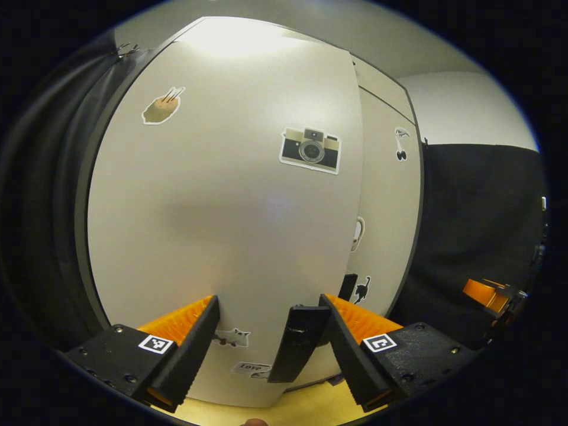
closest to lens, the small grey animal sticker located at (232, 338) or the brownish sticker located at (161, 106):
The brownish sticker
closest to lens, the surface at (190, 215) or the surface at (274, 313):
The surface at (190, 215)
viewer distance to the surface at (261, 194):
5 in
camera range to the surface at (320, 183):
5 in
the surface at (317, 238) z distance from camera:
5 in
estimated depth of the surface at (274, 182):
5 in
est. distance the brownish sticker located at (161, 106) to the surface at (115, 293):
7 in
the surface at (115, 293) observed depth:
4 in
